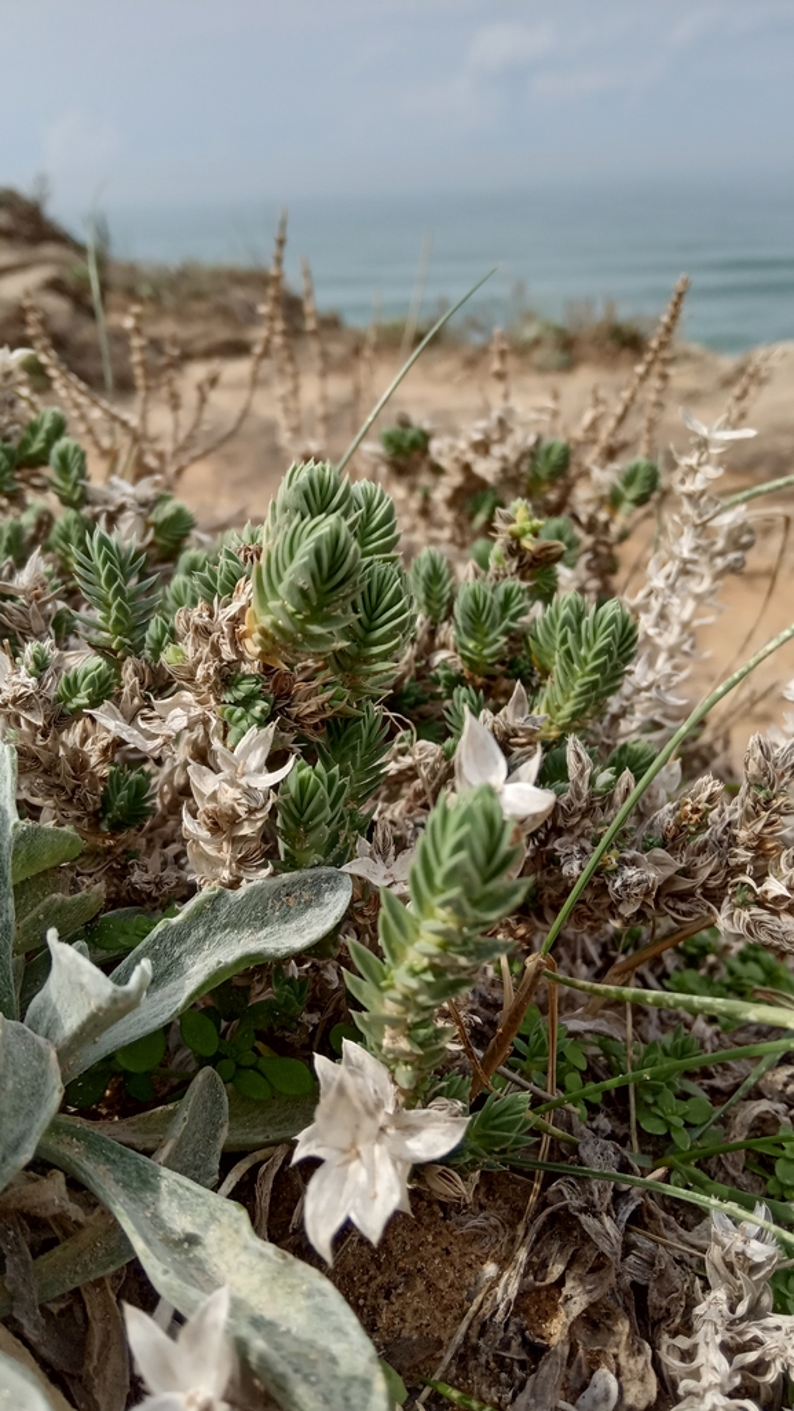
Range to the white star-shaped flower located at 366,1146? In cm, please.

17.1 cm

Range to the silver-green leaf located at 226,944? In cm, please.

20.1 cm

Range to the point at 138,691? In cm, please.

22.5 cm

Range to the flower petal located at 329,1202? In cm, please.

16.6 cm

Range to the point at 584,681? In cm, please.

23.0 cm

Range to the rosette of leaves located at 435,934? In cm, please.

15.7 cm

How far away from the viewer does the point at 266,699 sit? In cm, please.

20.5 cm

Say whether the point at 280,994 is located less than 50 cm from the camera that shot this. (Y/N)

Y

